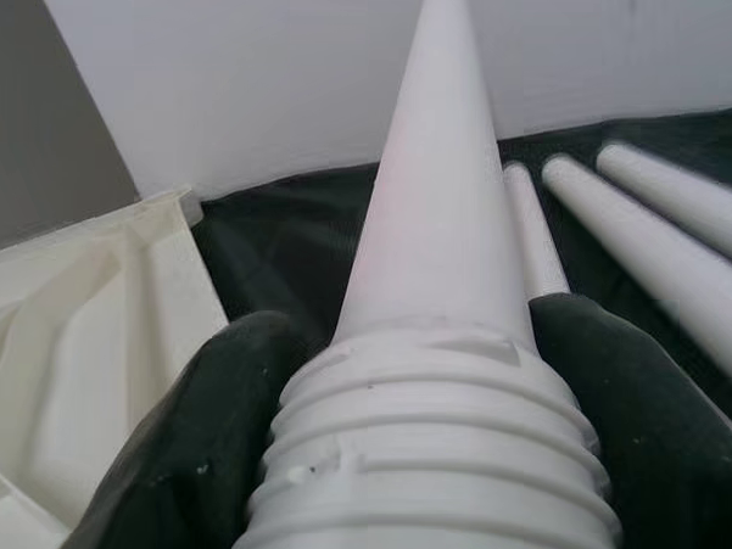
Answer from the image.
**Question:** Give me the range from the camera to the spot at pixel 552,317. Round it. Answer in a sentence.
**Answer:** The z-distance from the camera to the spot at pixel 552,317 is 8cm.

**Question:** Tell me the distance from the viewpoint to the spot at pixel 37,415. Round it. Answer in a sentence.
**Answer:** The range from the camera to the spot at pixel 37,415 is 30cm.

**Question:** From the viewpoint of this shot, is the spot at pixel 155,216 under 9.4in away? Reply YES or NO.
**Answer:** NO

